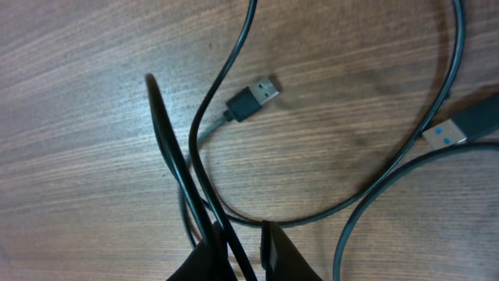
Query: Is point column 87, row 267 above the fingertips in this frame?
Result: no
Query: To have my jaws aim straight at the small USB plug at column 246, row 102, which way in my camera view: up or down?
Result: up
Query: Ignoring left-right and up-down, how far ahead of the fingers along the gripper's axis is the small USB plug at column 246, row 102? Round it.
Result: around 0.08 m
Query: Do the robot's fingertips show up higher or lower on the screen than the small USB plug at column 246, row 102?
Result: lower
